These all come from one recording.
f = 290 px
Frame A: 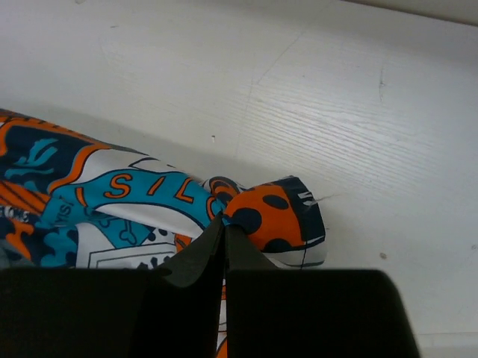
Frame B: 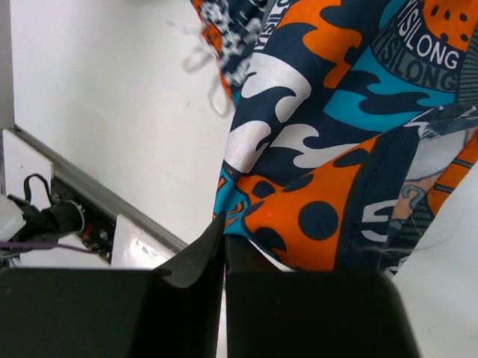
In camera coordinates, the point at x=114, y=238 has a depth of 53.5 cm.
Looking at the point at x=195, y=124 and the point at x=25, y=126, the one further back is the point at x=25, y=126.
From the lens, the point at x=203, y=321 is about 5.5 cm away.
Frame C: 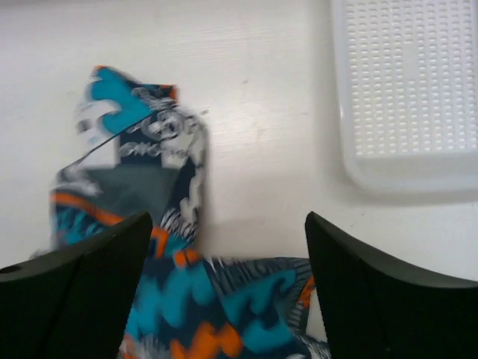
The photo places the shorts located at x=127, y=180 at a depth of 39.1 cm.
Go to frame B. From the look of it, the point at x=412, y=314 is 30.7 cm from the camera.
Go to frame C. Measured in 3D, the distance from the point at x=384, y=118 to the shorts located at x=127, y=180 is 36.0 cm.
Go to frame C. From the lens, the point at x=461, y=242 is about 41.0 cm away.
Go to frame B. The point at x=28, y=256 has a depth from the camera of 72.7 cm.
